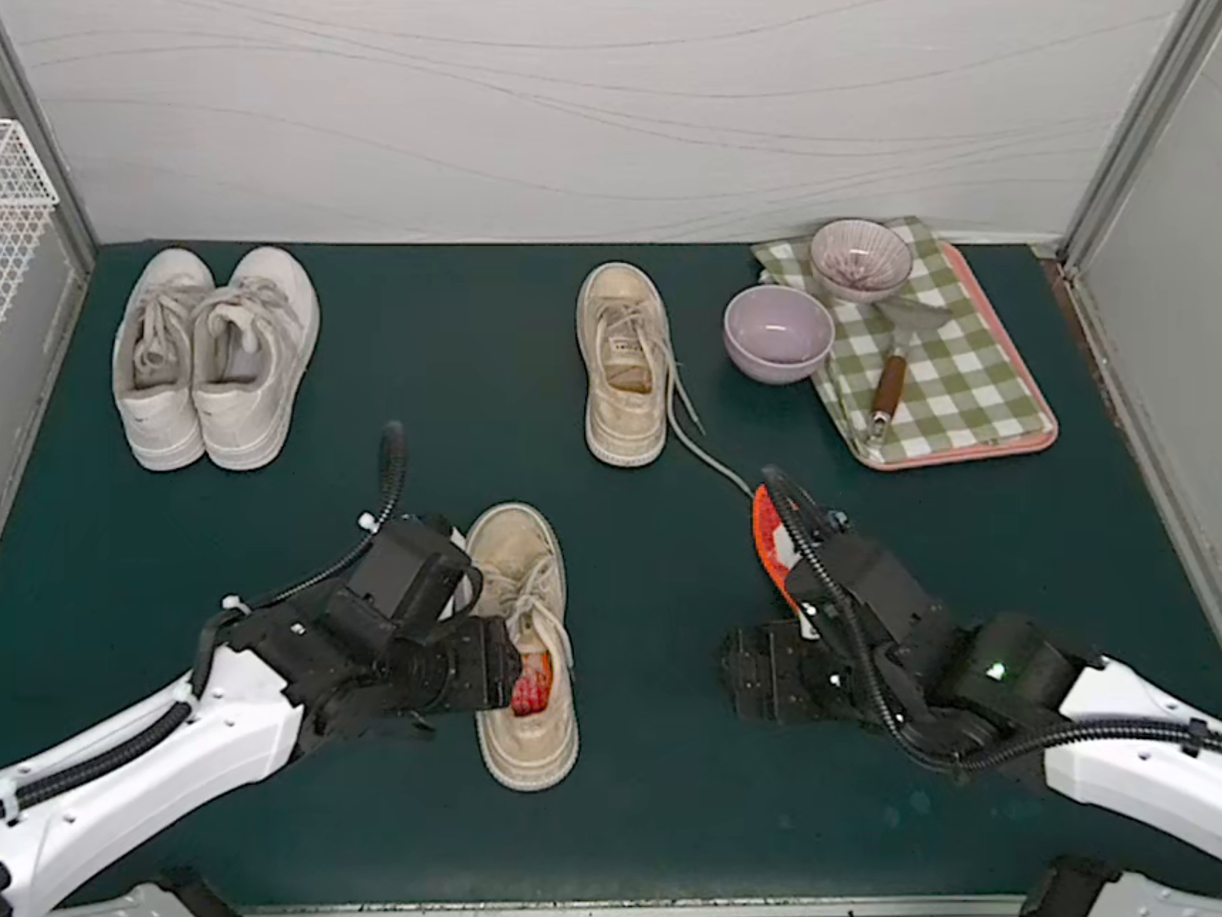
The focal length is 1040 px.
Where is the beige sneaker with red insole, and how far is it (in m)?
(621, 309), 1.079 m
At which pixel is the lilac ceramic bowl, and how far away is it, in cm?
(775, 333), 112.5 cm
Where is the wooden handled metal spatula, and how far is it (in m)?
(910, 323), 1.136 m
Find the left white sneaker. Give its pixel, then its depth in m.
(154, 364), 1.040 m
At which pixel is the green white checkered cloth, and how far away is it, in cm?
(939, 393), 110.2 cm
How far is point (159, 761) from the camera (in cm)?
51.0
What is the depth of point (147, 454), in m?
1.020
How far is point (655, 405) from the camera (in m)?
1.026
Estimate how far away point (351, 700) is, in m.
0.602
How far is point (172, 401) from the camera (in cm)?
98.5
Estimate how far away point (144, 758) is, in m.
0.501
